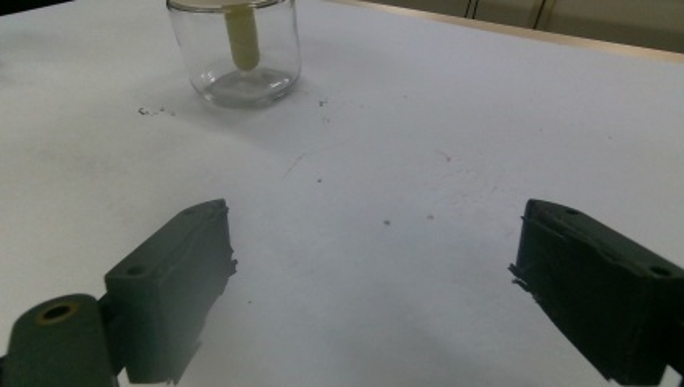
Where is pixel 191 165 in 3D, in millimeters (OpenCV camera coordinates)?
(-89, -16, 208)

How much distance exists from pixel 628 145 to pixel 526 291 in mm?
141

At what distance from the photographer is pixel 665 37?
3.596 ft

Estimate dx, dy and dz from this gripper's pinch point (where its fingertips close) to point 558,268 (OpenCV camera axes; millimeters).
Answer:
(41, 11, -32)

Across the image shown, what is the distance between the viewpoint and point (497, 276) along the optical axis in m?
0.148

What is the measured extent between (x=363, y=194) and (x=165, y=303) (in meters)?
0.131

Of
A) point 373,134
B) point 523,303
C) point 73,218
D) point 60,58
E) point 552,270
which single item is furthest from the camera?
point 60,58

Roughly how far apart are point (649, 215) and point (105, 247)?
0.262 meters

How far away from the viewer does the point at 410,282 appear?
0.480 feet

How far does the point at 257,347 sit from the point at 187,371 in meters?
0.025

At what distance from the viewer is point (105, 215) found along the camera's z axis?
179 mm

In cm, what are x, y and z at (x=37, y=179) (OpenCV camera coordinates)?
(-17.5, -0.8, 20.0)

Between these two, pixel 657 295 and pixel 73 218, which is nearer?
pixel 657 295

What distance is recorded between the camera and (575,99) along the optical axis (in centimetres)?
25.8

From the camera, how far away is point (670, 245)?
0.157 m

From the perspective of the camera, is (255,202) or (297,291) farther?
(255,202)

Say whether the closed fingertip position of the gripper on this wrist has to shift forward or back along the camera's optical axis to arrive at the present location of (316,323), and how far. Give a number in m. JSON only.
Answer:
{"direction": "forward", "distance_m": 0.022}

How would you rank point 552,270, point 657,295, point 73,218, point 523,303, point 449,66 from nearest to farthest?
point 657,295, point 552,270, point 523,303, point 73,218, point 449,66

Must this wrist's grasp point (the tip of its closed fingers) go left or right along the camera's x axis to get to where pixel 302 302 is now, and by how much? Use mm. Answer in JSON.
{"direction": "left", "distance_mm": 25}

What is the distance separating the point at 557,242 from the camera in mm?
81

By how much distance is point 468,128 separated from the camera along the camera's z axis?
0.231 metres

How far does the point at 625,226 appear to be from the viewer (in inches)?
6.52

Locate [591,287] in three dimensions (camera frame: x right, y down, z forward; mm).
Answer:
(52, 20, 72)

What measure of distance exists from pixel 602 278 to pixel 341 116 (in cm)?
19.6

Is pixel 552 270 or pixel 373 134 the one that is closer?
pixel 552 270

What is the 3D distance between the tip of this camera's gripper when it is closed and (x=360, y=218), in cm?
6.2

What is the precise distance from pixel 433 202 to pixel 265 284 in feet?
0.303
